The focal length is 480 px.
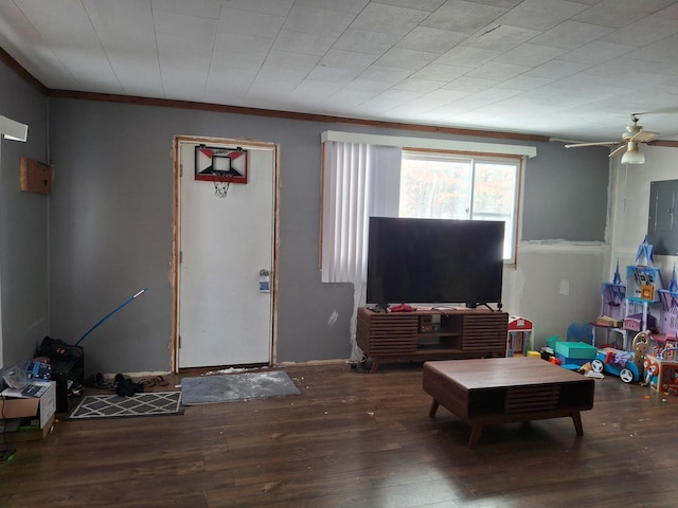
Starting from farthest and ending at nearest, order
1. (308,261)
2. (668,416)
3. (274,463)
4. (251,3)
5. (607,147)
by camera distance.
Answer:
(607,147) → (308,261) → (668,416) → (274,463) → (251,3)

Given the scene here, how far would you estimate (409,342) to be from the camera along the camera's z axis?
4.69 metres

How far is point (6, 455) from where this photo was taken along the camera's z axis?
111 inches

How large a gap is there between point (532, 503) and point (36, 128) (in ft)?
14.0

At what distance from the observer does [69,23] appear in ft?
8.64

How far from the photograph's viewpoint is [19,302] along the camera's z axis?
347 centimetres

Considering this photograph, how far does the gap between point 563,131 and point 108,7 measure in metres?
4.49

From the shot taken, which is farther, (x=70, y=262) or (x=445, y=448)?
(x=70, y=262)

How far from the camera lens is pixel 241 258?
182 inches

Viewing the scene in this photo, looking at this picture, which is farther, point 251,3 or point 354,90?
point 354,90

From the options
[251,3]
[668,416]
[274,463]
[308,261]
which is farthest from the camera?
[308,261]

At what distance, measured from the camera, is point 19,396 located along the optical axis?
3.03 meters

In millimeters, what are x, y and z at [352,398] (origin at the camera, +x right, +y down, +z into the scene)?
(108, 1181, 3953)

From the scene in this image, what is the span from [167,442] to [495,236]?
356cm

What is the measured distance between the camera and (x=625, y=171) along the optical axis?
5.71m

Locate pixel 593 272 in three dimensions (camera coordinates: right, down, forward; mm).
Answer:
(3052, 222, 5797)

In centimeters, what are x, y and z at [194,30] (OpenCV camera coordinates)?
(-80, -124, 267)

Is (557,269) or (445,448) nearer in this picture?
(445,448)

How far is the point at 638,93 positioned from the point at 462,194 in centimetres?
198

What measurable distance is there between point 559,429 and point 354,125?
128 inches

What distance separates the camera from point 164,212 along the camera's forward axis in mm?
4367

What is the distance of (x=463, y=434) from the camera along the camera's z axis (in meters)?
3.31

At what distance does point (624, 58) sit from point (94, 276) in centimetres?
429
